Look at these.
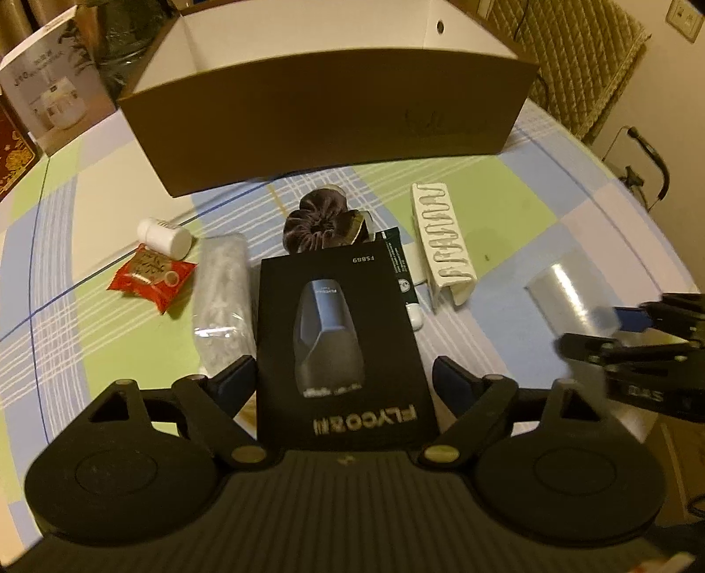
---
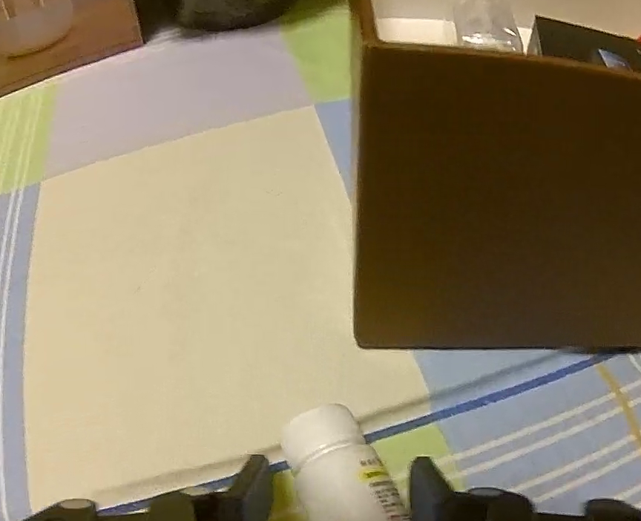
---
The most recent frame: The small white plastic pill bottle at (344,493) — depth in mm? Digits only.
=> 143
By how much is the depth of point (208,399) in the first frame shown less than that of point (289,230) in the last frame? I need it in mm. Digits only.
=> 145
